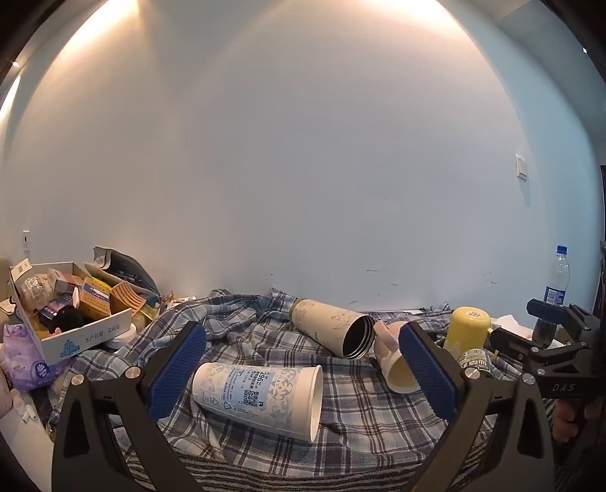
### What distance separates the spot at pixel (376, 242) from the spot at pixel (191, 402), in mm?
533 millimeters

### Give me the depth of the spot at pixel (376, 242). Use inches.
22.9 inches

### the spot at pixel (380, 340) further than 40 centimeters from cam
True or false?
false

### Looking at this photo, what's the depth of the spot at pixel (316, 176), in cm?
54.5 centimeters

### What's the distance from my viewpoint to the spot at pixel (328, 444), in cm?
18.9 centimeters

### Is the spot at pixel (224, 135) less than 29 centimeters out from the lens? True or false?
false

